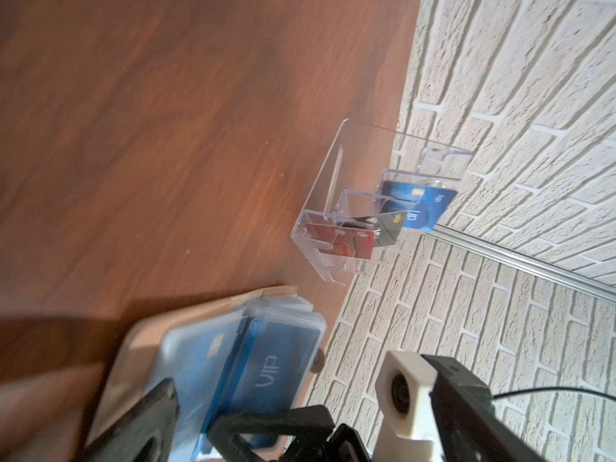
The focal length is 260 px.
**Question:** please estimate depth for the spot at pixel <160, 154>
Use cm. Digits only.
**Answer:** 7.8

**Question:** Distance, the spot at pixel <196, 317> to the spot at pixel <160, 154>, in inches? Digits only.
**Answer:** 2.6

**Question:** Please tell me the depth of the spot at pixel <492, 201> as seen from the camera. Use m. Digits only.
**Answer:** 0.631

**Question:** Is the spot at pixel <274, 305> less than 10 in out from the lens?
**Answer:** yes

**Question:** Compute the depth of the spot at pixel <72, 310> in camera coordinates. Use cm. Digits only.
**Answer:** 6.9

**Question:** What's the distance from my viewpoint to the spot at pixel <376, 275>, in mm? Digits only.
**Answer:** 833

